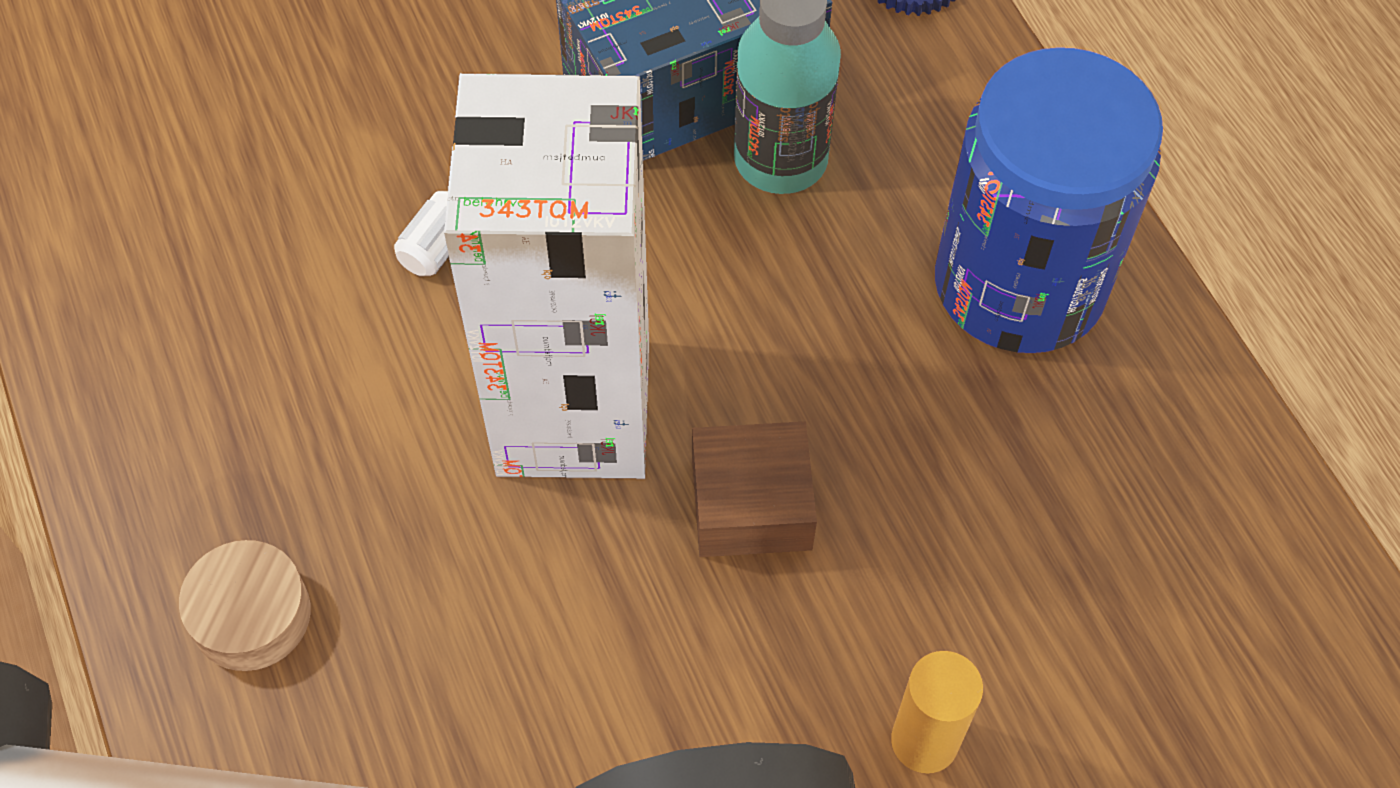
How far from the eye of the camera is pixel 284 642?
29.51 inches

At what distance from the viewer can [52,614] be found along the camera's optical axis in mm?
1699

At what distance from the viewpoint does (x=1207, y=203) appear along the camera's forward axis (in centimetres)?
194.2

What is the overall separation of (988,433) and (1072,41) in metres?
1.344

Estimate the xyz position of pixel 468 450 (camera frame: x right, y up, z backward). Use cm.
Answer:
(-10.7, -2.6, -80.8)

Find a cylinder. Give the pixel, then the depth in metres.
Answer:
(245,605), 0.747 metres

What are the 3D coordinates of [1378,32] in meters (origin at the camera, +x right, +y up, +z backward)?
(0.797, 0.424, -2.062)

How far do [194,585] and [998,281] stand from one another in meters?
0.376

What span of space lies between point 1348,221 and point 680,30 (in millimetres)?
1309

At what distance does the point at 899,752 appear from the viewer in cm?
73.3

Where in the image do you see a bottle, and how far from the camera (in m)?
(786, 96), 0.811 m

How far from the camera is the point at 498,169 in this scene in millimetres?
641

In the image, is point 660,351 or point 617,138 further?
point 660,351

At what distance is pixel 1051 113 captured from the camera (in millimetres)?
739

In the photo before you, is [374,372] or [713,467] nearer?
[713,467]

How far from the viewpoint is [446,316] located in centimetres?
84.3

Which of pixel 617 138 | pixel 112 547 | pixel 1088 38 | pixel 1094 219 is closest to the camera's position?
pixel 617 138

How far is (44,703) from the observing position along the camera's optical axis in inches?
17.92

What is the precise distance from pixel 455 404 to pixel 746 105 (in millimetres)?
197
